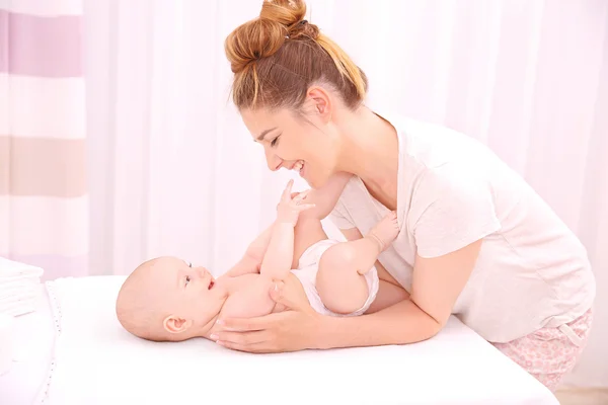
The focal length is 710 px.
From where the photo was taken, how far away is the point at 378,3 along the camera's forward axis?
254 centimetres

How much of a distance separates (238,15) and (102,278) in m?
1.06

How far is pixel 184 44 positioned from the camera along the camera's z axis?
246 cm

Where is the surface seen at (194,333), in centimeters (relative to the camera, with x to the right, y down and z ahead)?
(-25, 30, 161)

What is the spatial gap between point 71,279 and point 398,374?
3.11 ft

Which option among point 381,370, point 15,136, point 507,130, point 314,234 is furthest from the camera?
point 507,130

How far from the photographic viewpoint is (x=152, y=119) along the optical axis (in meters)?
2.43

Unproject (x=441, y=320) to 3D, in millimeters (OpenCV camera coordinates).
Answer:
(323, 278, 1660)

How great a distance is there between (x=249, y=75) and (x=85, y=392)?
2.50ft

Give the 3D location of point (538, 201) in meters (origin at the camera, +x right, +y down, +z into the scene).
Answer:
(0.58, 0.00, 1.75)

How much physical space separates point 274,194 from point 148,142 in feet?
1.60

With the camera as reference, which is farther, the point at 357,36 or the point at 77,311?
the point at 357,36

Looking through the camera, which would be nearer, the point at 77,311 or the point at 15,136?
the point at 77,311

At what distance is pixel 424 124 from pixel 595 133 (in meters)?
1.41

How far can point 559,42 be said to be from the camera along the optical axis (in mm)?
2750

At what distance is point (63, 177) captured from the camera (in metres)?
2.29

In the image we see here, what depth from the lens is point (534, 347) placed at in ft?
5.88

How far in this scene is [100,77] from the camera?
7.98 feet

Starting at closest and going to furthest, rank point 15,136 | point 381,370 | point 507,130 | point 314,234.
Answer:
point 381,370
point 314,234
point 15,136
point 507,130

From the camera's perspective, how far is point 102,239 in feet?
8.34

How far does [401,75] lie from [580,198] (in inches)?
36.0

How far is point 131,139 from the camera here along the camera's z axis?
8.13 ft
